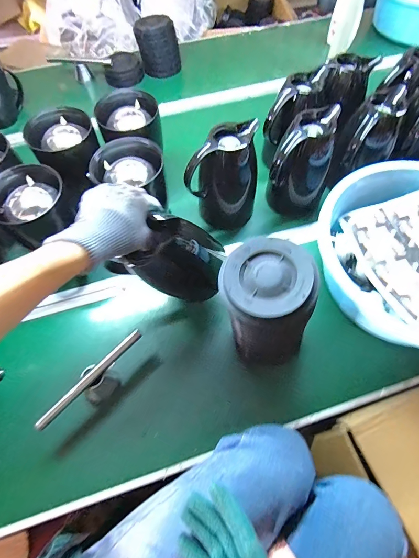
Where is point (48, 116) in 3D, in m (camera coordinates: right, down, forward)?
(-0.317, -0.321, 0.598)

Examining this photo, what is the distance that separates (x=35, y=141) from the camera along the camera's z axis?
592 millimetres

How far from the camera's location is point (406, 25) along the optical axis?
1024 millimetres

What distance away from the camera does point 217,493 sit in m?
0.325

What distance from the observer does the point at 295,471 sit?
382mm

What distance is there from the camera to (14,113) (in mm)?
886

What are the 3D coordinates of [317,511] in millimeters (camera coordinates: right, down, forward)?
(133, 288, 375)

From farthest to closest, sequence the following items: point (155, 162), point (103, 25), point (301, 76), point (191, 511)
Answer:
point (103, 25), point (301, 76), point (155, 162), point (191, 511)

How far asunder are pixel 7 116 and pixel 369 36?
1262mm

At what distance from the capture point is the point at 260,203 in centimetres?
73.3

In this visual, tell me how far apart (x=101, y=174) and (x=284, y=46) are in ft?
3.030

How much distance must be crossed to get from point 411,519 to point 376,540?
158 mm

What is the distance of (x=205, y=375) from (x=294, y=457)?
204mm

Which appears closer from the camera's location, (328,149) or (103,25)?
(328,149)

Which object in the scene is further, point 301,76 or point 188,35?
point 188,35

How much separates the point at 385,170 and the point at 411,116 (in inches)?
7.10

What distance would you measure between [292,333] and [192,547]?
1.102ft

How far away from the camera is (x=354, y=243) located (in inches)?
23.25

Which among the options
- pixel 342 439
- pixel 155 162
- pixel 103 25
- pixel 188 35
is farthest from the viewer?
pixel 103 25

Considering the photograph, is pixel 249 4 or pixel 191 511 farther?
pixel 249 4

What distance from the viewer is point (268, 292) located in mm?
371

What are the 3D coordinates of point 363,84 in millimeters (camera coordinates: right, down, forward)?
(340, -430, 669)

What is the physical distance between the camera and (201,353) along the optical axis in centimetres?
57.1
